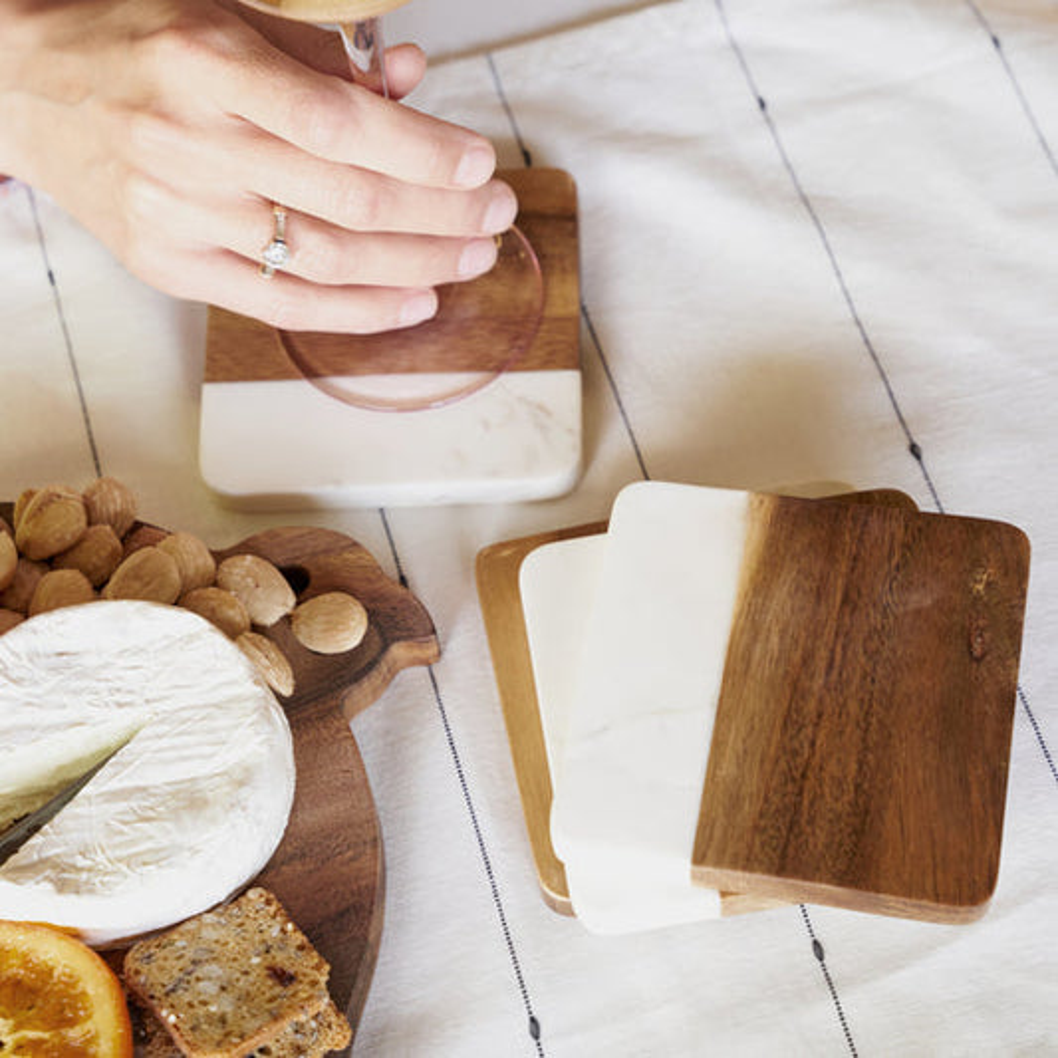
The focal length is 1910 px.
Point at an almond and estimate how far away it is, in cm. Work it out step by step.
Location: (257, 588)
Edge pixels: (225, 560), (286, 614)
Size in pixels = √((286 - 225)² + (614 - 560)²) = 81 px
True size ≈ 2.0 cm
Distance = focal length × true size / size in pixels = 1910 × 2.0 / 81 = 47.2 cm
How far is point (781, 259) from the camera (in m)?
0.547
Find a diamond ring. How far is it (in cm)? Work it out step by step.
Location: (274, 247)
Edge pixels: (268, 278), (282, 209)
Size in pixels = √((282 - 268)² + (278 - 209)²) = 70 px
True size ≈ 1.8 cm
Distance = focal length × true size / size in pixels = 1910 × 1.8 / 70 = 49.1 cm
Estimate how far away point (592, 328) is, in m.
0.541
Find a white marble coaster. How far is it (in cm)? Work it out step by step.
Location: (556, 689)
Edge pixels: (540, 546), (640, 927)
Size in pixels = √((640 - 540)² + (927 - 546)²) = 394 px
True size ≈ 9.5 cm
Distance = focal length × true size / size in pixels = 1910 × 9.5 / 394 = 46.1 cm
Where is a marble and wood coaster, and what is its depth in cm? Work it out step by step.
Location: (411, 388)
Edge pixels: (201, 467), (578, 328)
Size in pixels = √((578 - 201)² + (467 - 328)²) = 402 px
True size ≈ 10.9 cm
Distance = focal length × true size / size in pixels = 1910 × 10.9 / 402 = 51.8 cm
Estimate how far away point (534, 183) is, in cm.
54.5
